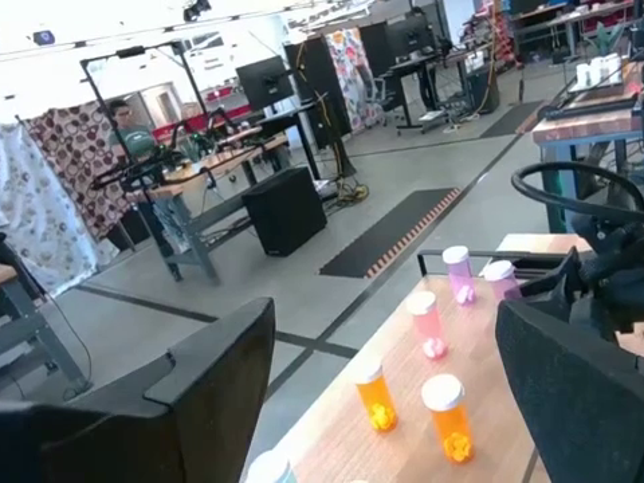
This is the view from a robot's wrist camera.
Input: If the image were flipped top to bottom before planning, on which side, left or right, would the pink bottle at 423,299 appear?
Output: Right
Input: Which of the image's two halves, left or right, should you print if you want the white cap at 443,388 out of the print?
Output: Left
